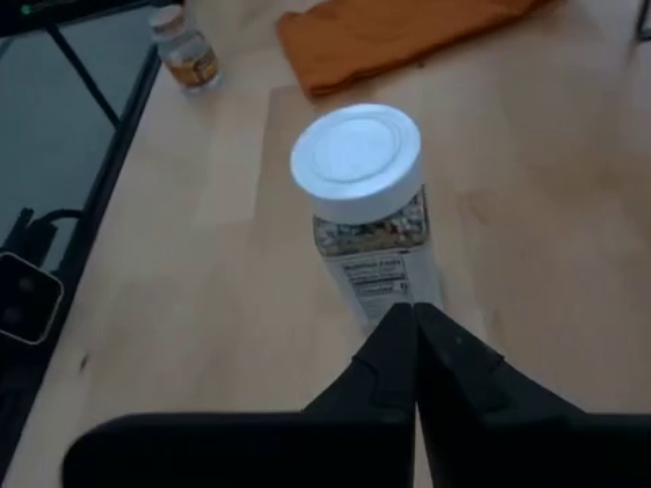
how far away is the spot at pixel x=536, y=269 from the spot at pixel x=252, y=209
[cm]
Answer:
18
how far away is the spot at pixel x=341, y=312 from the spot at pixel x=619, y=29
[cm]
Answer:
29
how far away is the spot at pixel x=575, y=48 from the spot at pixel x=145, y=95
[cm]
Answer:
37
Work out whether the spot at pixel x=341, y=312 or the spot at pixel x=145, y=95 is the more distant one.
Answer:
spot at pixel x=145, y=95
